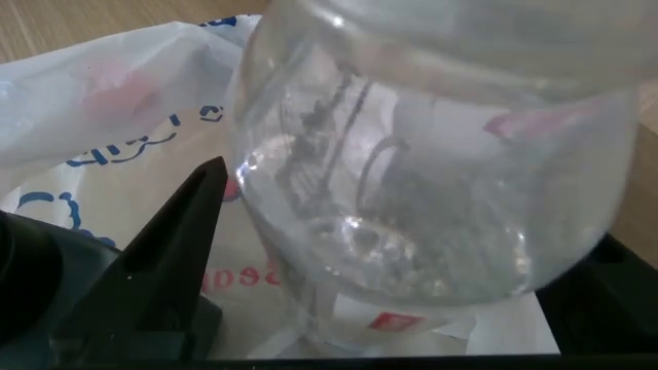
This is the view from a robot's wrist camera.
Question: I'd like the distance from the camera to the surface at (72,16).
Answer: The picture puts the surface at (72,16) at a depth of 8.9 inches.

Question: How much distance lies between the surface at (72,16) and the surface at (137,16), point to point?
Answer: Straight-line distance, the surface at (72,16) to the surface at (137,16): 1.7 inches.

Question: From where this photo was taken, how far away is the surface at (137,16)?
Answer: Measured from the camera, the surface at (137,16) is 9.0 inches away.

